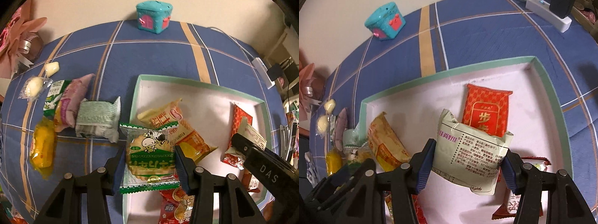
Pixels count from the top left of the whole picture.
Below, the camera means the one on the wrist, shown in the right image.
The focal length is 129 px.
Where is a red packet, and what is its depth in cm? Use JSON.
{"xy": [487, 110], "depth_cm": 15.2}
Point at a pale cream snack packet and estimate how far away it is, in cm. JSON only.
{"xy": [473, 152], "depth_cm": 9.6}
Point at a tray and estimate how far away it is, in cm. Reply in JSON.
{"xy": [546, 77], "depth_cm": 13.8}
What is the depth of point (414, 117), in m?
0.18
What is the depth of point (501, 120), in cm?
14.6
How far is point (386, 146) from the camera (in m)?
0.13
